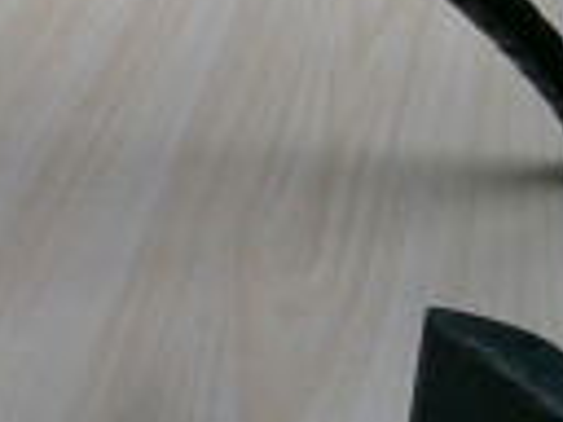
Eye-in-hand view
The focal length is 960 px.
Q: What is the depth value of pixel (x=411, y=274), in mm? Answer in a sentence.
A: The range from the camera to pixel (x=411, y=274) is 235 mm.
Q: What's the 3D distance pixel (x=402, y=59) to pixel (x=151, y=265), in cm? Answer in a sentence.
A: The distance from pixel (x=402, y=59) to pixel (x=151, y=265) is 13.2 cm.
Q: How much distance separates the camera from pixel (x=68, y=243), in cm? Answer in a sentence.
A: From where the picture was taken, pixel (x=68, y=243) is about 20.7 cm away.
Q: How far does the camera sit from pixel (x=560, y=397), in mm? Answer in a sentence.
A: The estimated depth of pixel (x=560, y=397) from the camera is 86 mm.
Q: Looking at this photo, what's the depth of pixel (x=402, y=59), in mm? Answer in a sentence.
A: Pixel (x=402, y=59) sits 311 mm from the camera.
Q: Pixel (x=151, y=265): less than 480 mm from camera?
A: Yes
